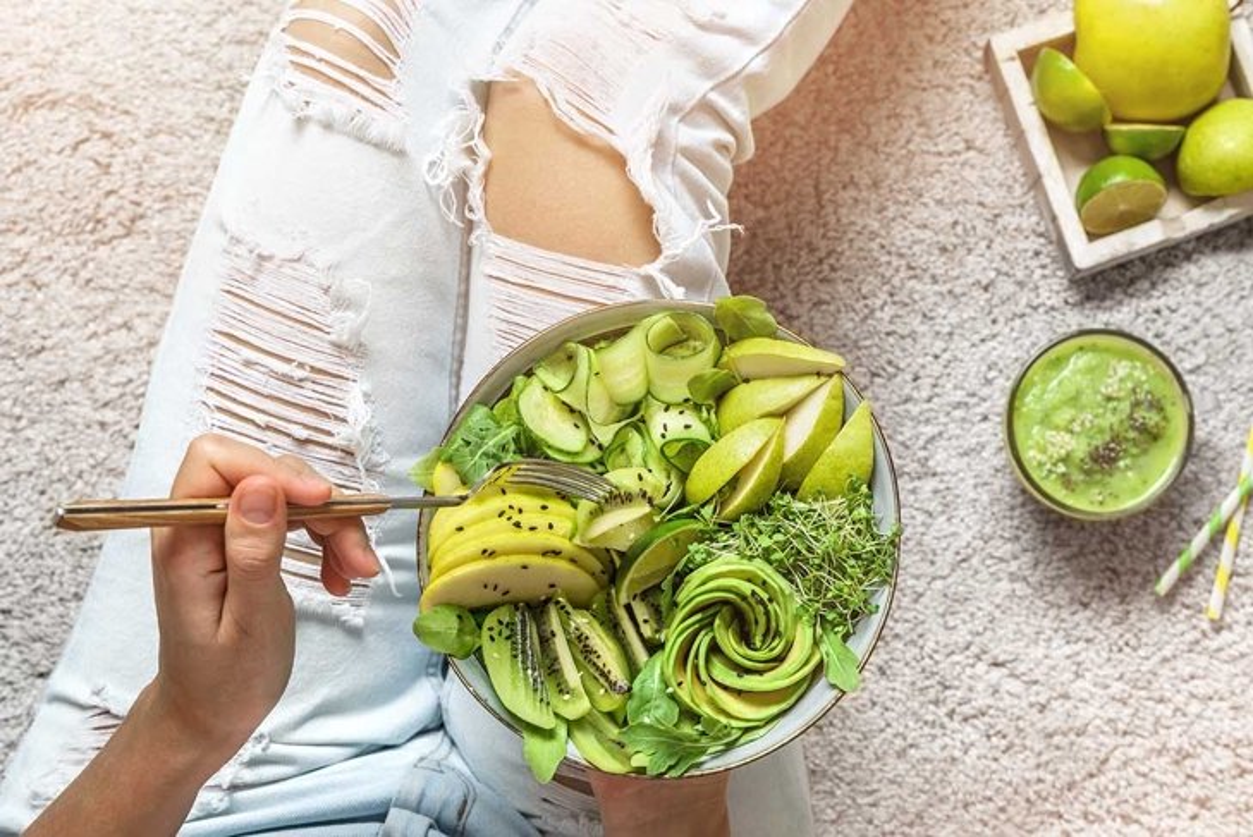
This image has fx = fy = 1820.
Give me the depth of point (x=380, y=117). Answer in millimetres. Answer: 775
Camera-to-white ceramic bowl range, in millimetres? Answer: 666
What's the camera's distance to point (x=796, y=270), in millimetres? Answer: 979
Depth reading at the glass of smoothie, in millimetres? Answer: 915
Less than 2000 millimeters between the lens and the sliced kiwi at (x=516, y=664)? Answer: Yes.
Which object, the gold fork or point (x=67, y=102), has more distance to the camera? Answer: point (x=67, y=102)
